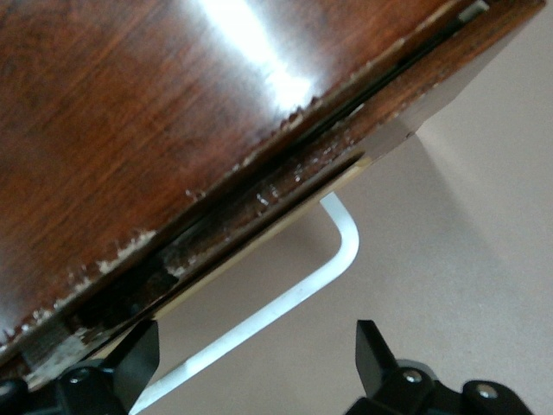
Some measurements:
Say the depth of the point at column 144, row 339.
About 0.134 m.
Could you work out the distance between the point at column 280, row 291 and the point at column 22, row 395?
About 0.220 m.
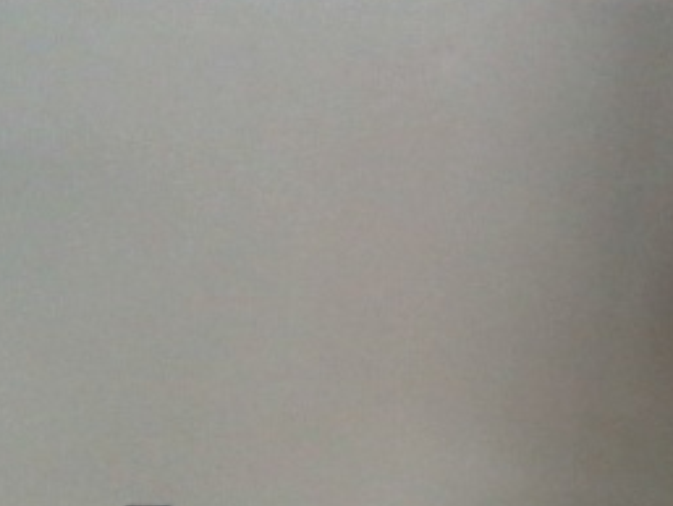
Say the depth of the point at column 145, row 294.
About 0.712 m.
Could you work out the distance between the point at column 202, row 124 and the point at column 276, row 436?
About 0.212 m.
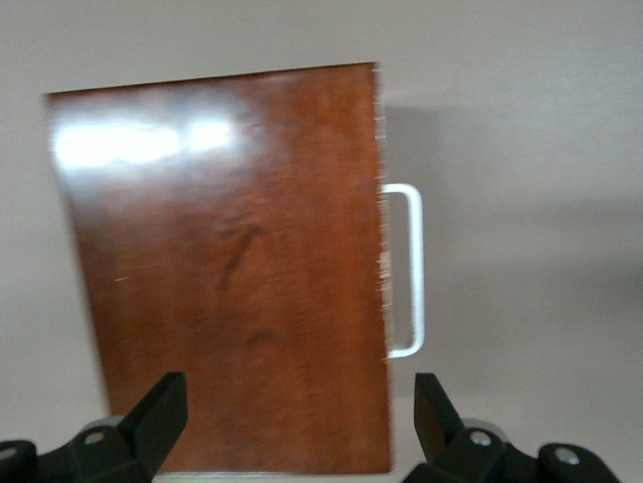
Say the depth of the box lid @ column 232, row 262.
About 0.313 m.
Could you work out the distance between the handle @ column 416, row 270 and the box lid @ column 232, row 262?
About 0.287 m.
